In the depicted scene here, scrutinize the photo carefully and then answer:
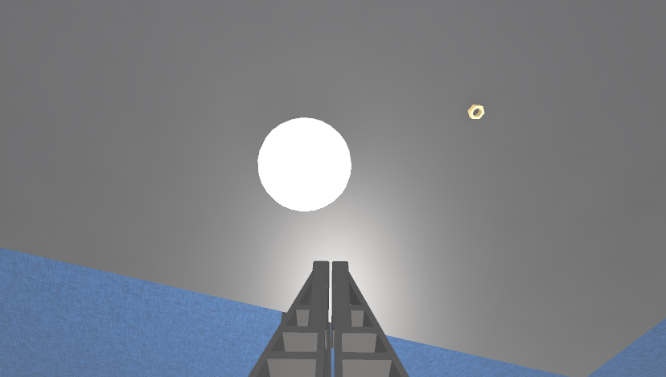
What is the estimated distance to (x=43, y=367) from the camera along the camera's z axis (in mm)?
1810

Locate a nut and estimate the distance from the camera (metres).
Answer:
(478, 114), 0.241 metres

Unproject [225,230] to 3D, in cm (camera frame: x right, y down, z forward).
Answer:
(-10.2, 4.0, 29.3)

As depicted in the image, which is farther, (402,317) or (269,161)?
(402,317)

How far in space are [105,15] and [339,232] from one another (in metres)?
0.240

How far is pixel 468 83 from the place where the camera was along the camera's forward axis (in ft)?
0.759

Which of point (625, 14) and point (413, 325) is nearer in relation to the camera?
point (625, 14)

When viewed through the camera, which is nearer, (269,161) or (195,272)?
(269,161)

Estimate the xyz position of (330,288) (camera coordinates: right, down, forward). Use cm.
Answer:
(-0.3, 10.8, 33.4)

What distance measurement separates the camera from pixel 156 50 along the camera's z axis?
0.708ft

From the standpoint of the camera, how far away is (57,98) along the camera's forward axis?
0.756 feet

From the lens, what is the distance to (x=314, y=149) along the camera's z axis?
19.3 cm

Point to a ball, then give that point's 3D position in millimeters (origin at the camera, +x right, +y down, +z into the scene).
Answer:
(304, 164), at (-18, -15, 191)

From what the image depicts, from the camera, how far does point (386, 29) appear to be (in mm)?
213

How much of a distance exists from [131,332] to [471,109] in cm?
204.5

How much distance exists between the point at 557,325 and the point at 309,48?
1.367 feet

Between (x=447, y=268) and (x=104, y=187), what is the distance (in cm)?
33.3

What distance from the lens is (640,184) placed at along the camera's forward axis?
0.278 meters

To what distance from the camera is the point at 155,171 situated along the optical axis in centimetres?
26.2
